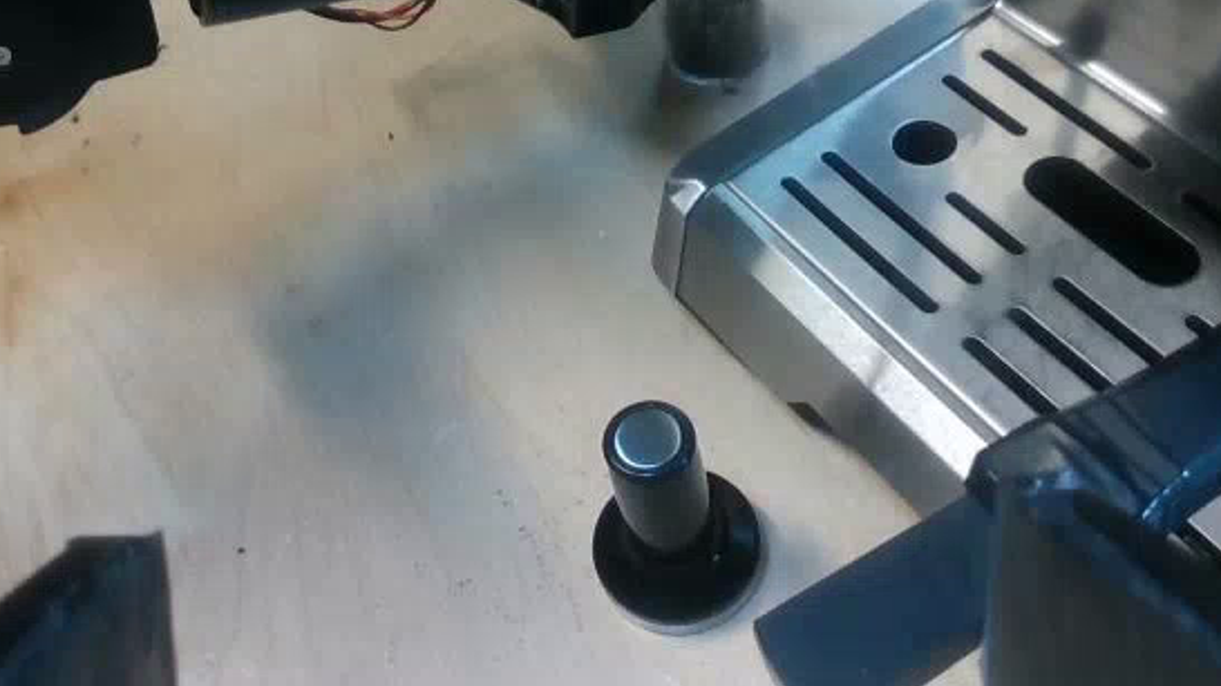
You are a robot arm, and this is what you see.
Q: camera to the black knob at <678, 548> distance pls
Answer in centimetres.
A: 38.7 cm
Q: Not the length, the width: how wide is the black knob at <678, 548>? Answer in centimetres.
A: 4.6 cm
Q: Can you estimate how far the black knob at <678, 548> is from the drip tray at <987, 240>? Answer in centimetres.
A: 12.4 cm
